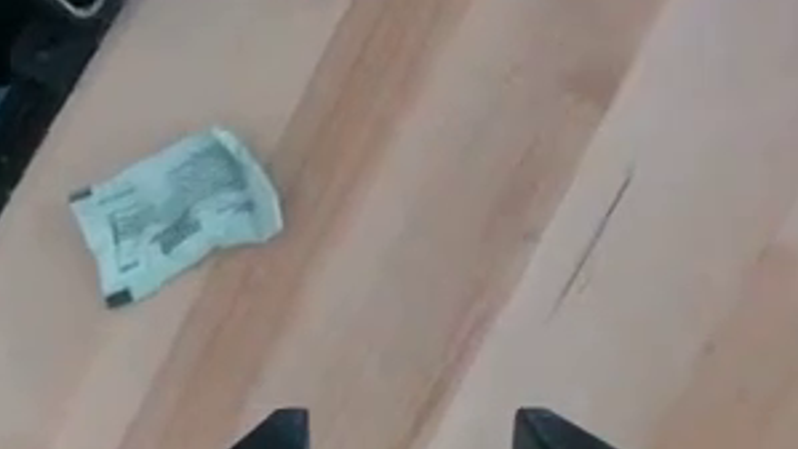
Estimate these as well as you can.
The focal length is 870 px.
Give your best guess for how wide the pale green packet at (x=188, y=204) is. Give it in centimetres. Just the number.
3.1
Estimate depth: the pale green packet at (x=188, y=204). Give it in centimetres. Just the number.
22.4
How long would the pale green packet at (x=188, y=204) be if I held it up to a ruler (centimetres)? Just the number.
4.9
